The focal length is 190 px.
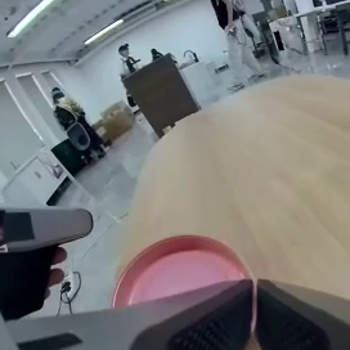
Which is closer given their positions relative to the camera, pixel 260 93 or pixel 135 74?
pixel 260 93

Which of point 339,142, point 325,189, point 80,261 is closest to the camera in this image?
point 325,189

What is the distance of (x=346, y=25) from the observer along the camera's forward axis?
173.8cm

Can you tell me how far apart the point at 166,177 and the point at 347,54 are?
3224mm

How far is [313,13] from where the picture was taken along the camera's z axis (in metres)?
2.074

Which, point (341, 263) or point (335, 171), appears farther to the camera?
point (335, 171)

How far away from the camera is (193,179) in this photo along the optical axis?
0.941ft

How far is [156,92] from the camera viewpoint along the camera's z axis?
1.688 metres

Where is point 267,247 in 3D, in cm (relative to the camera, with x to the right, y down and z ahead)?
(6.9, 5.8, 13.4)

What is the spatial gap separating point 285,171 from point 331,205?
71 millimetres

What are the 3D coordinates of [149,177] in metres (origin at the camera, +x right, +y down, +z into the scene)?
(-0.048, 0.004, 0.390)

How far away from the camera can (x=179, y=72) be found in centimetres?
160.3

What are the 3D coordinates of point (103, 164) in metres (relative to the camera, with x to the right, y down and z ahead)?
(-1.095, -0.167, 3.148)

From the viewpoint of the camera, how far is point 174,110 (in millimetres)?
1757

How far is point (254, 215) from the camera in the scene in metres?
0.166

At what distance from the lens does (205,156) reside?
1.060ft

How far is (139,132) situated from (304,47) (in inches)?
138.47

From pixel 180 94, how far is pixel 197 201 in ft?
5.330

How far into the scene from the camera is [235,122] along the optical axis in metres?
0.368

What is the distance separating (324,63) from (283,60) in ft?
4.409

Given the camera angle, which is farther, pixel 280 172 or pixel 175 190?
pixel 175 190

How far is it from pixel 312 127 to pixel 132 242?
0.939 ft

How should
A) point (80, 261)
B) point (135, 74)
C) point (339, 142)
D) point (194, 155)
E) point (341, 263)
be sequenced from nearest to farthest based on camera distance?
point (341, 263) < point (339, 142) < point (194, 155) < point (80, 261) < point (135, 74)
